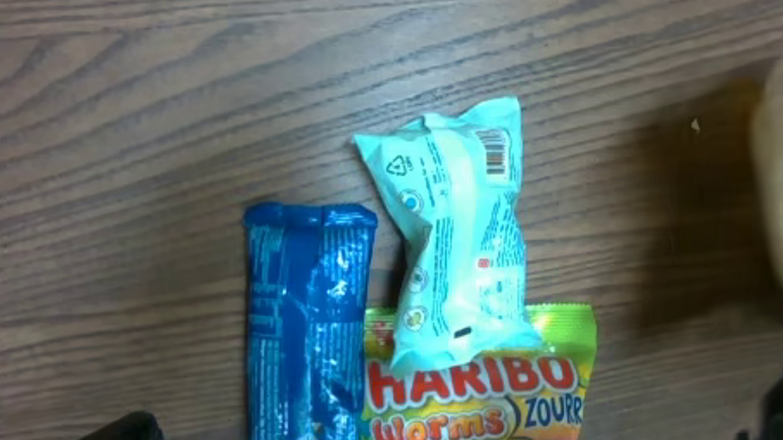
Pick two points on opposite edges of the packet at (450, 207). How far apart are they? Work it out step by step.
Actual size ~ 12.0 cm
Edge pixels: (436, 114), (474, 354)
Apparent size = sqrt((474 - 436)**2 + (354 - 114)**2) = 243 px
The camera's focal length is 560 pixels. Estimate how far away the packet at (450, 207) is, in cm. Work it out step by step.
Distance = focal length * actual size / apparent size = 560 * 12.0 / 243 = 27.7 cm
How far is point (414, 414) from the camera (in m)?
0.27
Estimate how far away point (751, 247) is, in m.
0.34
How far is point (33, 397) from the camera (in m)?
0.26
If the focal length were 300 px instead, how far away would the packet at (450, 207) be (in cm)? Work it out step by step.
Distance = focal length * actual size / apparent size = 300 * 12.0 / 243 = 14.8 cm
